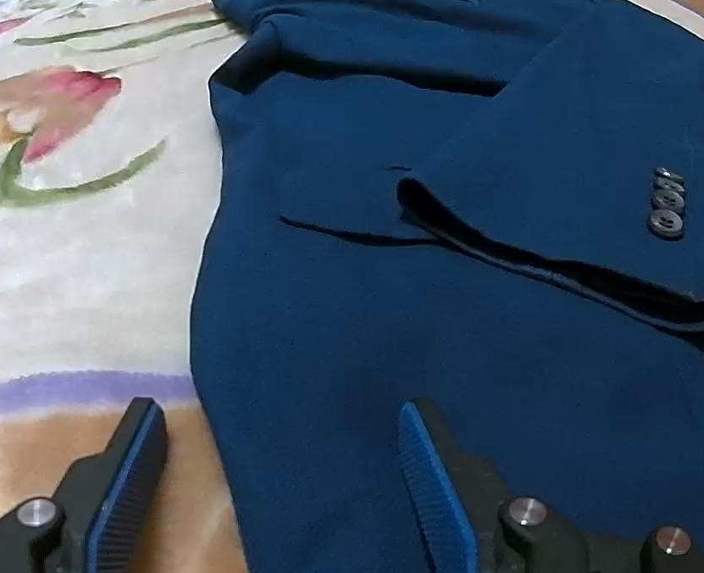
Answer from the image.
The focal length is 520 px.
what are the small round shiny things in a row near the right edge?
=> they're buttons on a sleeve cuff.
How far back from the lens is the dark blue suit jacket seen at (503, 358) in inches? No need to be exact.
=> About 5 inches
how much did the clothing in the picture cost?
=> i can't tell what it cost from a photo.
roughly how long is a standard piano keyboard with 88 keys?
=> it's about 1.2 meters long, or around 4 feet.
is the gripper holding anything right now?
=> no, its jaws are open and it doesn't look like it's gripping anything.
